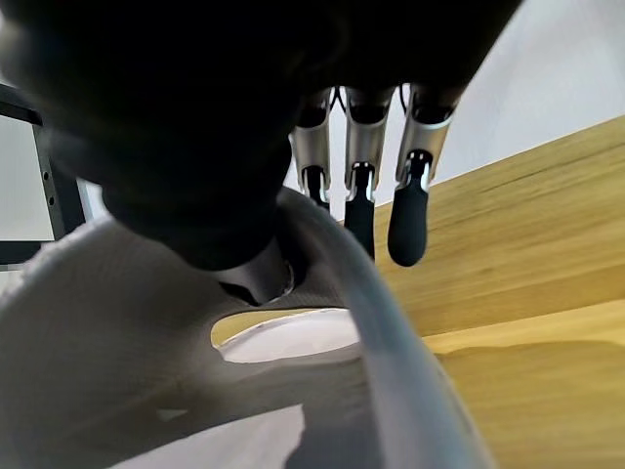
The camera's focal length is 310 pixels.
depth offset the surface at (272, 395) relative to the surface at (396, 364) (millimetres): 68
Euclidean the surface at (604, 321)–the surface at (396, 364) (millimetres): 117
the surface at (87, 302) depth value (millimetres): 96
